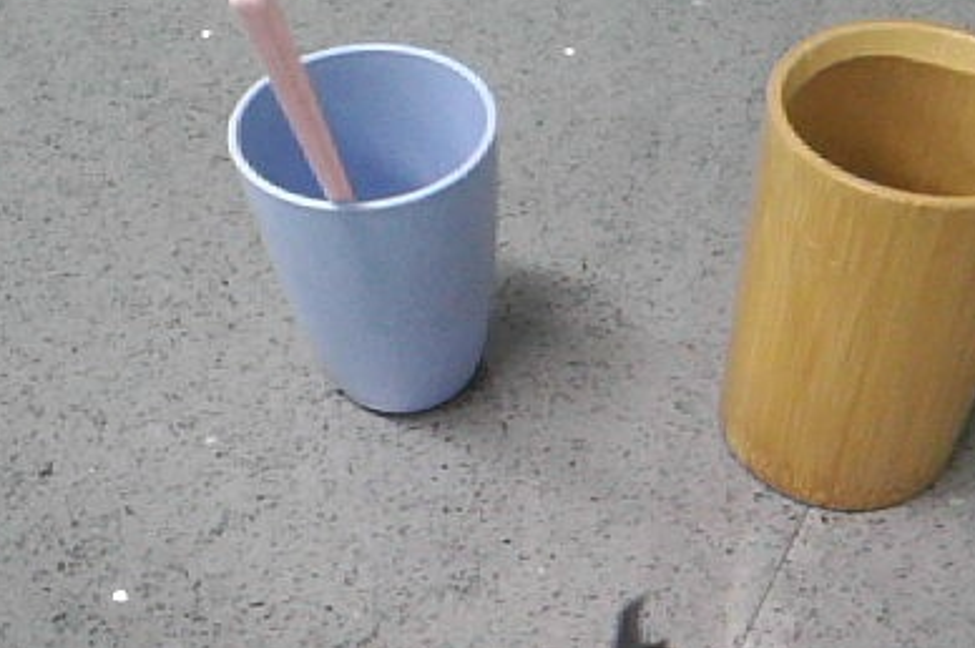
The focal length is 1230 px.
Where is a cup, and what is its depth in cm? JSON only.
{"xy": [385, 277], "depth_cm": 36.2}
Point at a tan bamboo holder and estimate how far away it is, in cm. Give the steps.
Pixel: (923, 146)
Edge pixels: (771, 482), (959, 30)
Apparent span = √((959 - 771)² + (482 - 30)²) = 490 px
Real span ≈ 14.7 cm
Depth = focal length · real span / apparent span = 1230 · 14.7 / 490 = 36.9 cm
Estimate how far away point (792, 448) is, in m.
0.389
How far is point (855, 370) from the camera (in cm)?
35.3
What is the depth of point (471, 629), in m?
0.376
